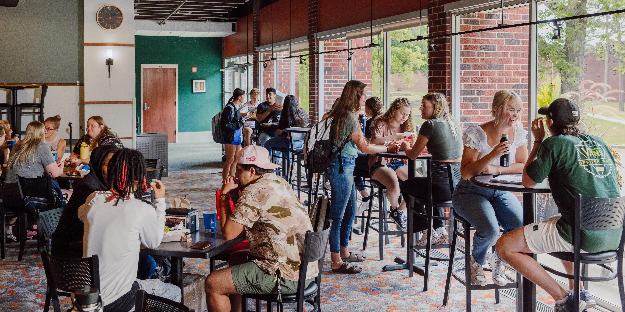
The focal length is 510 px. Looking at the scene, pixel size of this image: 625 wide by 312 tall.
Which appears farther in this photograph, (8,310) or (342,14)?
(342,14)

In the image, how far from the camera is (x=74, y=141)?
358 inches

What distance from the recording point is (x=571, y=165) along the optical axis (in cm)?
250

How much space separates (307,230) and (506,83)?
3381 millimetres

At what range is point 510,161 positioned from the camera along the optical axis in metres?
3.44

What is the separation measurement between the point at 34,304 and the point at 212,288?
179 cm

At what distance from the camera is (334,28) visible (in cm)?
796

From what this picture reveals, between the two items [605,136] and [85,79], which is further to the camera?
[85,79]

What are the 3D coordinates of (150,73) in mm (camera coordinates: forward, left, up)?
(15422, 4904, 2502)

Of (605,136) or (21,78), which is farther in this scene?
(21,78)

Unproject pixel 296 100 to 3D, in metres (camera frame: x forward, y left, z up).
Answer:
(7.51, 0.24, 0.82)

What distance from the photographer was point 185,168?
10273 millimetres

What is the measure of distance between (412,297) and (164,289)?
6.19ft

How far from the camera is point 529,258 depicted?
2.68m

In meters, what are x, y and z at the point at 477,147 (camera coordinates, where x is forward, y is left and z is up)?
(3.24, -1.05, 0.06)

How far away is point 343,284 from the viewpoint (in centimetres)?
394

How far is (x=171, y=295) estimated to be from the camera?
102 inches

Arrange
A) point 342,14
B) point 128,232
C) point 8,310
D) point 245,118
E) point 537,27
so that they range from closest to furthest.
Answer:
point 128,232, point 8,310, point 537,27, point 342,14, point 245,118

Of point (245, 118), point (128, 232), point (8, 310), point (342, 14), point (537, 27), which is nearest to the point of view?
point (128, 232)

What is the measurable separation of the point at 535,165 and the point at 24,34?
32.0 feet

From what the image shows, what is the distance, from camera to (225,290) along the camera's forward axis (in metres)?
2.52

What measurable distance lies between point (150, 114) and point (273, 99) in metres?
8.10

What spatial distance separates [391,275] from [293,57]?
5021mm
